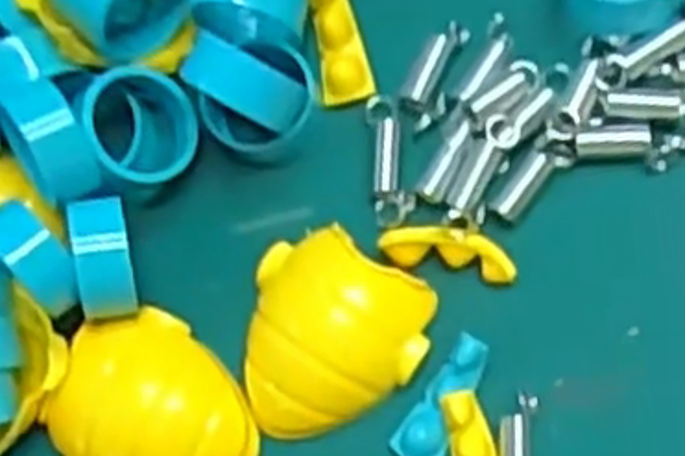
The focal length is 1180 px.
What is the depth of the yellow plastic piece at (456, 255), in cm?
25.1
